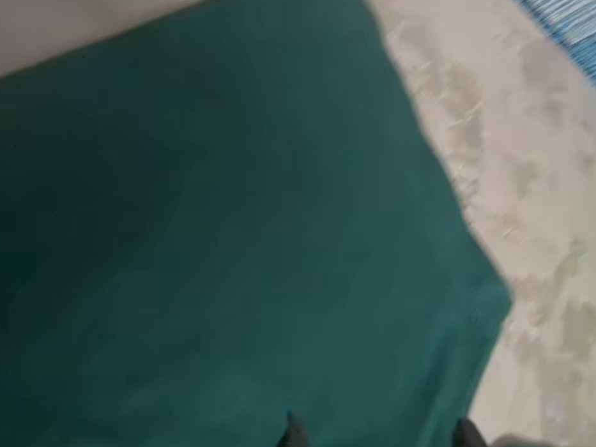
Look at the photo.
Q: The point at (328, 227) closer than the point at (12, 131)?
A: no
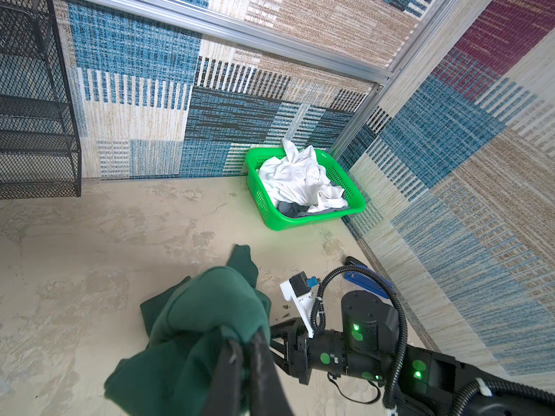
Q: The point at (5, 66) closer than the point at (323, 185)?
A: yes
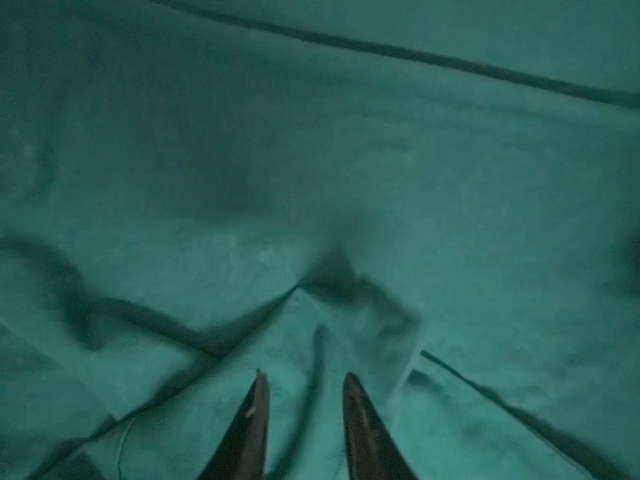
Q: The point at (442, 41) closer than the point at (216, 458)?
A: no
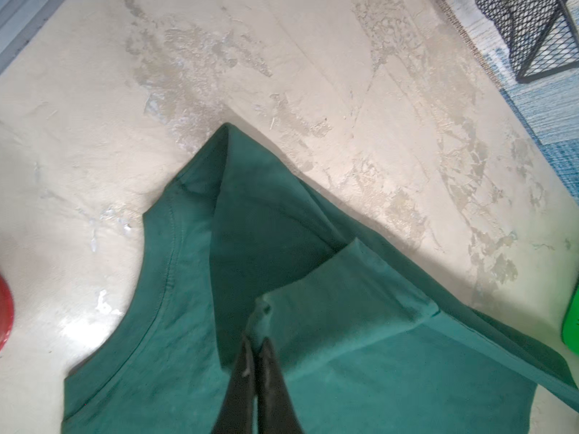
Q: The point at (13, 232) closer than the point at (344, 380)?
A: yes
